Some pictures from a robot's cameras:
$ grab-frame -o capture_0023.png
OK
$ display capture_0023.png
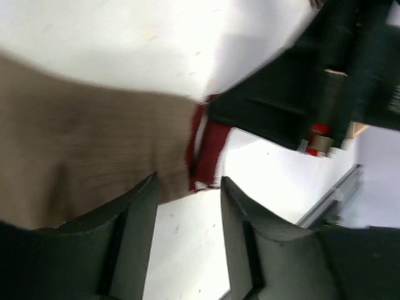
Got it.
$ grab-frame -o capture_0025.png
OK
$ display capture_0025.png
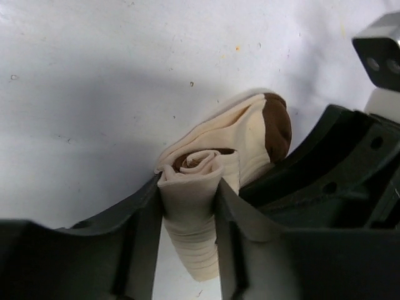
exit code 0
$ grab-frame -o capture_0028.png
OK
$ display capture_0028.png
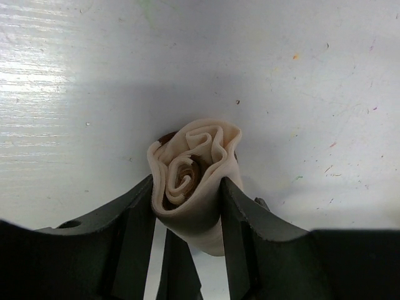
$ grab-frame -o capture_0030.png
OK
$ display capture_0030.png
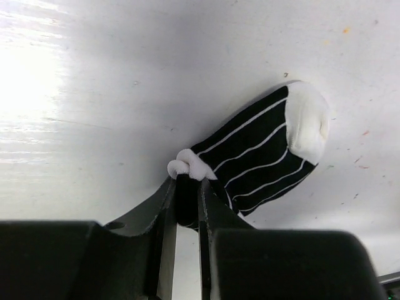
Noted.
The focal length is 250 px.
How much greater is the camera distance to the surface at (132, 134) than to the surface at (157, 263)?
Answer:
64 millimeters
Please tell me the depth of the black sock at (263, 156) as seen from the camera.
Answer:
166 millimeters
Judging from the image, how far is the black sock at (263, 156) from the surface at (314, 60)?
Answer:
67 millimeters
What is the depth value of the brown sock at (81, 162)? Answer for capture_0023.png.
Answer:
143 millimeters
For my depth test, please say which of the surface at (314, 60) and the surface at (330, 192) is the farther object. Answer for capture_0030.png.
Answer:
The surface at (330, 192)
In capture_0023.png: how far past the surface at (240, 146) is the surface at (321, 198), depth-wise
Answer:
202 millimeters
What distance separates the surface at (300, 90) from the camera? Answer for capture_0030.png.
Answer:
149 millimeters
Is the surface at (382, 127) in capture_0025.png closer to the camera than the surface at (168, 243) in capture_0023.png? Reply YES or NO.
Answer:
YES
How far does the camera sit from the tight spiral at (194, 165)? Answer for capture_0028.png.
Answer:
144 millimeters
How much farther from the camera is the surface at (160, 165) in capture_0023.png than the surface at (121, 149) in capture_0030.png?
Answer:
45 millimeters
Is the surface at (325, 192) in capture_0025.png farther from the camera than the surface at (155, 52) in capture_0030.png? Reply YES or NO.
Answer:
YES
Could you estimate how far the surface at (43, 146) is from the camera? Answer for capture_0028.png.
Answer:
133 millimeters
